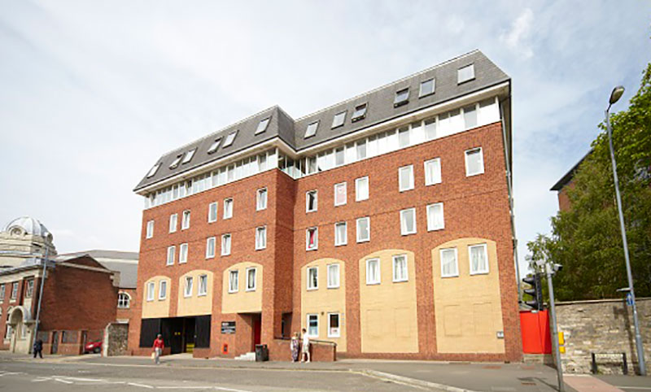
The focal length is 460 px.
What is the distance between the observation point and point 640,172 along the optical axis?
2206 cm

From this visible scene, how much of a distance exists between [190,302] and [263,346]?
897cm

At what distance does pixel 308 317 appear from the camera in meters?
27.2

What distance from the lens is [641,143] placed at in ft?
62.8

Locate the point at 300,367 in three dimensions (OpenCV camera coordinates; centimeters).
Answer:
(-111, 763, 2036)

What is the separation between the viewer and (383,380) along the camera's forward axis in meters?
15.3

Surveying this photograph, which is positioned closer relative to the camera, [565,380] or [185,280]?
[565,380]

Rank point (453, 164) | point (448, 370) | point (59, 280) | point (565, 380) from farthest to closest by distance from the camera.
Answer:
1. point (59, 280)
2. point (453, 164)
3. point (448, 370)
4. point (565, 380)

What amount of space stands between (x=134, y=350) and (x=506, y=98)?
30588mm

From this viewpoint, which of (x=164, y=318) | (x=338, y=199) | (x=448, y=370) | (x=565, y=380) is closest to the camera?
(x=565, y=380)

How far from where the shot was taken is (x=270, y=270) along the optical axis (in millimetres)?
27312

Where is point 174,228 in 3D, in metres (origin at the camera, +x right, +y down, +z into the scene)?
(-11.50, 2.51, 34.81)

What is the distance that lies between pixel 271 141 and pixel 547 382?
20.5m

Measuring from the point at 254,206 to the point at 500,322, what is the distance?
16228mm

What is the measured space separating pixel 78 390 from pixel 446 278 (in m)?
16.1

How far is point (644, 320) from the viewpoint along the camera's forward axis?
15898 millimetres

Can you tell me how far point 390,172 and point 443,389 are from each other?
1478 cm

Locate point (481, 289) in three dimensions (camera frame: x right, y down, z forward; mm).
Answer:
(7292, 4360, 21391)

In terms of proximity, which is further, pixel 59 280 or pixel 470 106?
pixel 59 280

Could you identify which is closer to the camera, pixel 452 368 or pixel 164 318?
pixel 452 368

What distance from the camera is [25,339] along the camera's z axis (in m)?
41.8

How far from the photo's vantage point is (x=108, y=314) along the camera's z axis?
50.5 m

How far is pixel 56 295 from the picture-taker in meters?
44.9
